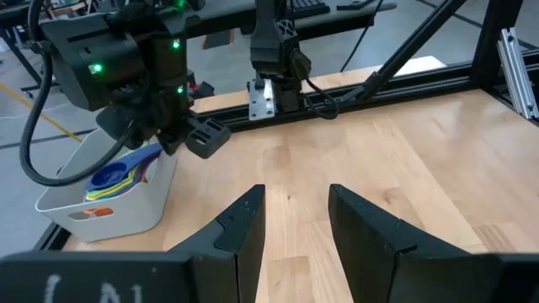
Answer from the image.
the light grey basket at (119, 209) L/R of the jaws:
left
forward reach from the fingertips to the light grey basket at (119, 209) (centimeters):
20.3
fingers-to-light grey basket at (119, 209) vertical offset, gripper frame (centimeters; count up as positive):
-12.9
